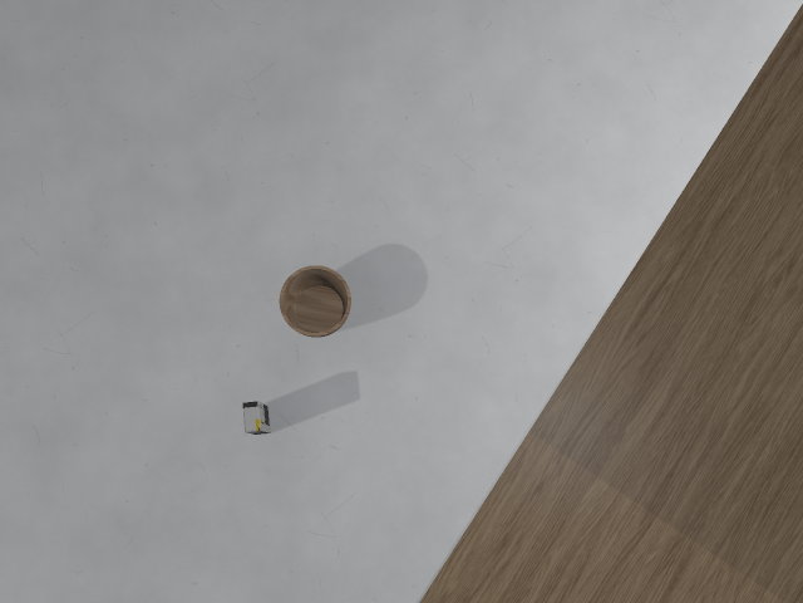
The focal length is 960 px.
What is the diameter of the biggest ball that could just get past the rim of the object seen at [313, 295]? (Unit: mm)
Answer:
44
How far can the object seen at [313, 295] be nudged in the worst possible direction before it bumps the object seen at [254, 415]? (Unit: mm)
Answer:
53
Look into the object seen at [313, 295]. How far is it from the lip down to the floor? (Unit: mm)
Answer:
36
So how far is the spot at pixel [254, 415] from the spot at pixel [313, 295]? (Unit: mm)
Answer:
104
